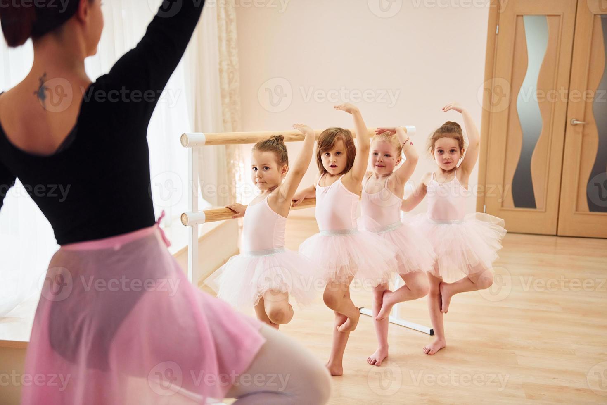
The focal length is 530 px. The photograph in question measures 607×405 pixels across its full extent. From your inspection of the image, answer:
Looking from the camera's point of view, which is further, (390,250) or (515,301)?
(515,301)

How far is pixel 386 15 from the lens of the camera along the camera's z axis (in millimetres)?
4883

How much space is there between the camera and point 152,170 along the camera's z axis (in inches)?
136

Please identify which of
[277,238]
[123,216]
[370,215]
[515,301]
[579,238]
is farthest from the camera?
[579,238]

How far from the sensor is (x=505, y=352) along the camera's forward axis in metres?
2.42

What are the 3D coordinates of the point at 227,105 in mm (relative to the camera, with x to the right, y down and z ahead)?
(-675, -866, 4695)

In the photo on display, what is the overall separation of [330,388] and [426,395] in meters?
1.34

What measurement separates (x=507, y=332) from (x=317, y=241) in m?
1.24

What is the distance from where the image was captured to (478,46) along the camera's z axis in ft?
15.5

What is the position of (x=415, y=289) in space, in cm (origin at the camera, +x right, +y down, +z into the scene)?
(47, 36, 220)

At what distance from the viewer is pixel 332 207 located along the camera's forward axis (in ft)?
6.79

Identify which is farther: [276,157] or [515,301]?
[515,301]

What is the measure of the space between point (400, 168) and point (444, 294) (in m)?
0.63

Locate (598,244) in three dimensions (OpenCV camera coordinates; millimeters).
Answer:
(2507, 357, 4484)

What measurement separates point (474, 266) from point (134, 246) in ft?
6.10

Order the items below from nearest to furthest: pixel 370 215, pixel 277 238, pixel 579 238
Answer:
pixel 277 238 < pixel 370 215 < pixel 579 238

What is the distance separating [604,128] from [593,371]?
302cm

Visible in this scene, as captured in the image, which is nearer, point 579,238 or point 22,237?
point 22,237

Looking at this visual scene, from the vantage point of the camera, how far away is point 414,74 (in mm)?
4922

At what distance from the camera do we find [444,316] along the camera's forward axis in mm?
2900

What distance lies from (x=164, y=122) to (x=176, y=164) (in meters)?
0.34

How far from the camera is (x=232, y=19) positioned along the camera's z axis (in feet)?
16.0

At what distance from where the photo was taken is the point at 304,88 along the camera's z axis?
16.9 ft
